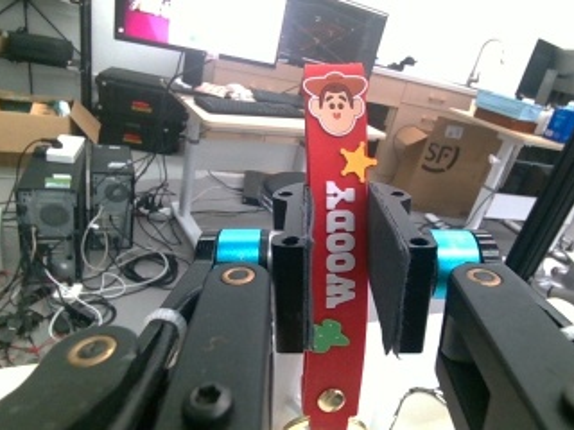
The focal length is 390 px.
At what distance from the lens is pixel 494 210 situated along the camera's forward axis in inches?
83.77

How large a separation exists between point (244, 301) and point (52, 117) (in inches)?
89.82

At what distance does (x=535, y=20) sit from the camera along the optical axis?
286.8 cm

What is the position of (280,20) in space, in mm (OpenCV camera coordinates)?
(-22, -738, 1473)

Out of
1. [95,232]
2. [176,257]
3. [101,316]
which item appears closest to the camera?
[101,316]

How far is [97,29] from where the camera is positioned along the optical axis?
8.290ft

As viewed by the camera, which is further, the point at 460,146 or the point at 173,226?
the point at 460,146

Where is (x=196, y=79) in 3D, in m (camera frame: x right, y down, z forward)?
(-0.355, -0.533, 1.548)

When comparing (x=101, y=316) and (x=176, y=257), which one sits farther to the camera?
(x=176, y=257)

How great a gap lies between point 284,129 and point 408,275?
1.321 m

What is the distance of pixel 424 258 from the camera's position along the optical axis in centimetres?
7.8

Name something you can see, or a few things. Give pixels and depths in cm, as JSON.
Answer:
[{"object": "red strap", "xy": [336, 242], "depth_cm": 10.9}]

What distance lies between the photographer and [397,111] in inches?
106.20

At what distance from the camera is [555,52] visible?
2.196 metres

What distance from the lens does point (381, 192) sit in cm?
10.4

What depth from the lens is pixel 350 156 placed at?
0.112 metres

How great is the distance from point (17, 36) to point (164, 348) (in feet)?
9.564

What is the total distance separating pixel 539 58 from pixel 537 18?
0.950m
